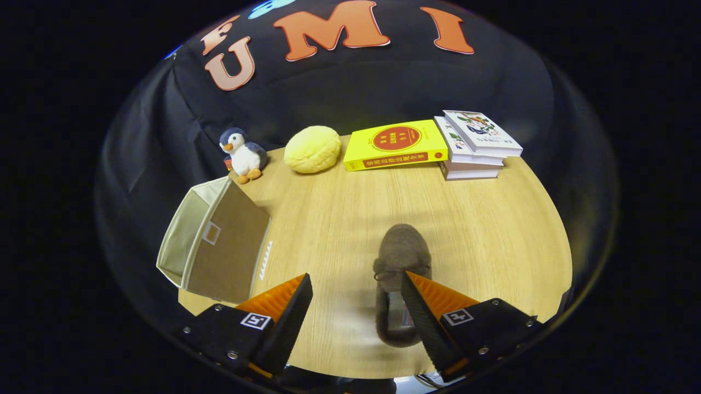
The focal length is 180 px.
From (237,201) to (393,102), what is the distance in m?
0.590

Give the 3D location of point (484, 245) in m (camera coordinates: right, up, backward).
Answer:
(0.241, -0.090, -0.268)

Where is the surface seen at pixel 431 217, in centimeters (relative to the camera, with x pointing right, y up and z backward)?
(15.0, -3.1, -33.6)

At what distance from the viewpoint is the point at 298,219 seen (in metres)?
0.407

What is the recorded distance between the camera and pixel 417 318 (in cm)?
9.1

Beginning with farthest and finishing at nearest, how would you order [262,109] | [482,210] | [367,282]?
1. [262,109]
2. [482,210]
3. [367,282]

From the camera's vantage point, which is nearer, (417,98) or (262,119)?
(417,98)

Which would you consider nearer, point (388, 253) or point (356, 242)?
point (388, 253)

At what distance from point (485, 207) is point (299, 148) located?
1.550ft

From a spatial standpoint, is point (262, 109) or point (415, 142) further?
point (262, 109)

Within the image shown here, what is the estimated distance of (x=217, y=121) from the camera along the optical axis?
0.663 metres

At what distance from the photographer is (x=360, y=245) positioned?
33.1 cm

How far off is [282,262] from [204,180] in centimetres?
87.7

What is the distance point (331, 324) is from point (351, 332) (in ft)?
0.129

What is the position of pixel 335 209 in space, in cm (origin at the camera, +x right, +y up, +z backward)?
(-4.6, -1.5, -40.2)

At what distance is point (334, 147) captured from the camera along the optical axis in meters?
0.449

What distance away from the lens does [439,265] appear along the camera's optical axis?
0.269 m

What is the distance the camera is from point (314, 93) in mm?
532

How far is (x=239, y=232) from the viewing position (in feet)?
1.012

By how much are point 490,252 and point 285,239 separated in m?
0.426

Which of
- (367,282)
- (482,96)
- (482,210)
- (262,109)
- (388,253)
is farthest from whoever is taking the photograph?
(262,109)

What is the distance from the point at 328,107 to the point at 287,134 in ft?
0.849

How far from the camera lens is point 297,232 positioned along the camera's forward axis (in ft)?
1.250
